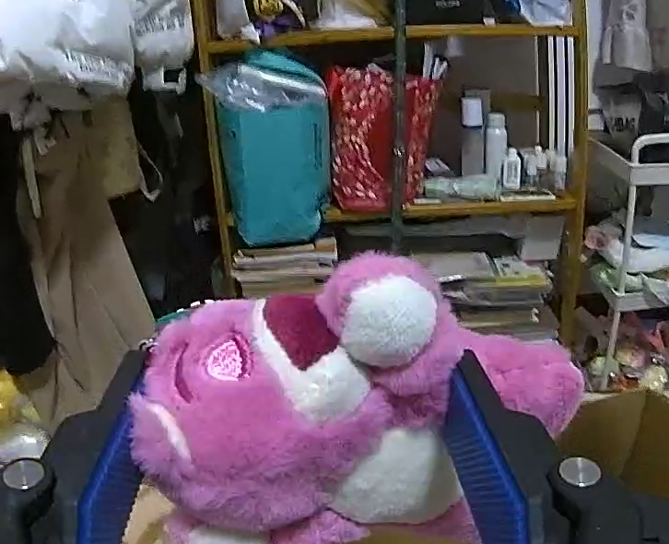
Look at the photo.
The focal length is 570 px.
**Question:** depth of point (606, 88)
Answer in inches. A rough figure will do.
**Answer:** 37

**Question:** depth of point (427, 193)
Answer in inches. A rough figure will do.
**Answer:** 41

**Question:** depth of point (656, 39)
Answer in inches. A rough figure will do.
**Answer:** 40

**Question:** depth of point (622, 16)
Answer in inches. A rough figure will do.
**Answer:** 40

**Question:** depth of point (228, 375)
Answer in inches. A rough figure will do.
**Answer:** 4

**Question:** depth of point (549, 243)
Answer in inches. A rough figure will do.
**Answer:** 44

